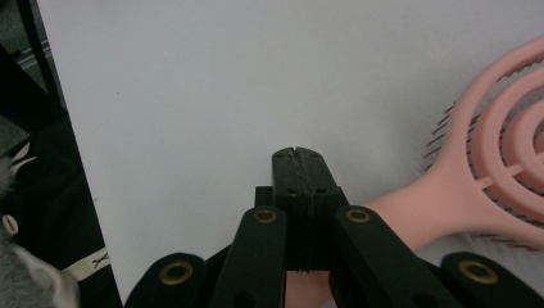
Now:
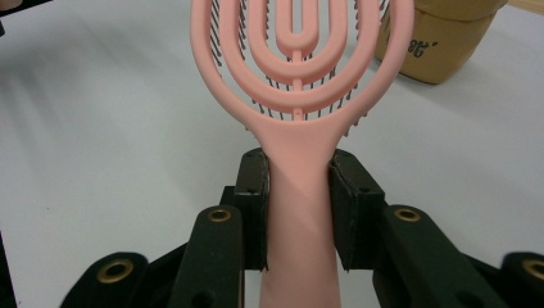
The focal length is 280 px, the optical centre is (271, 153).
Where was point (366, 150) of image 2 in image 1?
out of view
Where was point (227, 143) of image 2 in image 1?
[351, 36]
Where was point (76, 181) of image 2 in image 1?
[149, 63]
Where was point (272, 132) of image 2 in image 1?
moved
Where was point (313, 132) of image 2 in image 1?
moved
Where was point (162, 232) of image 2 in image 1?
[260, 146]
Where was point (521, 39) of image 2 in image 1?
out of view
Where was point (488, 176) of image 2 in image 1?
out of view
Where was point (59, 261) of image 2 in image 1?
[135, 159]
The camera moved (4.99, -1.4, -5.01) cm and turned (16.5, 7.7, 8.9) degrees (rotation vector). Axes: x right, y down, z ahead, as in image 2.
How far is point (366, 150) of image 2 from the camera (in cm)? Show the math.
Match in image 1: out of view, so can't triangulate
Depth by eye ≈ 20.6 cm
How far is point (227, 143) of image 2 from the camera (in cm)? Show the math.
Match in image 1: (351, 36)
Lens distortion: small
Without the rotation = (351, 36) rotated by (-16.5, -7.7, -8.9) degrees = (296, 117)
Shift in x = 296 − 227 = 69 px
Pixels from centre = 296 − 271 = 25 px
Depth = (focal length × move right − pixels from centre × move ahead) ÷ shift = (280 × 4.99 − 25 × (-5.01)) ÷ 69 = (1397.2 − (-125.25)) ÷ 69 = 1522.45 ÷ 69 = 22.1 cm
